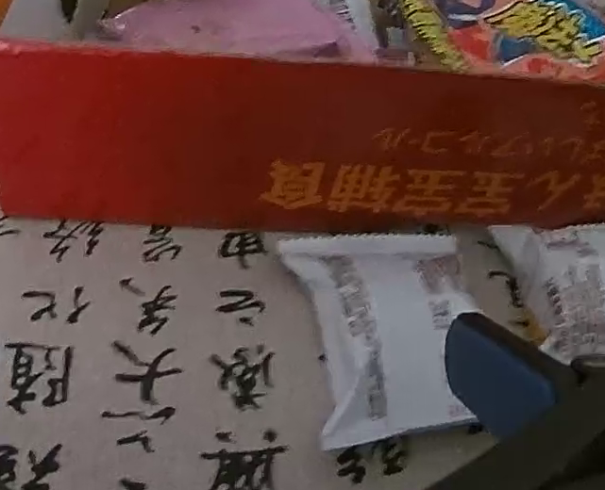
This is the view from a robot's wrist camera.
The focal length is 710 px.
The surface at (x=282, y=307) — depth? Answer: 8.3 inches.
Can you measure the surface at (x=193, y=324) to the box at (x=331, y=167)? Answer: 2.4 inches.
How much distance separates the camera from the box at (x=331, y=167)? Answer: 8.2 inches.
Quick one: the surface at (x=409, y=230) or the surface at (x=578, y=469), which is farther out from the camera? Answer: The surface at (x=409, y=230).
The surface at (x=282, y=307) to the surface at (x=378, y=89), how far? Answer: 2.8 inches.
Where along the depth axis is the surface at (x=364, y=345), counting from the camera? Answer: 7.2 inches.
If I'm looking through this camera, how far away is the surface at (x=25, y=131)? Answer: 7.4 inches.
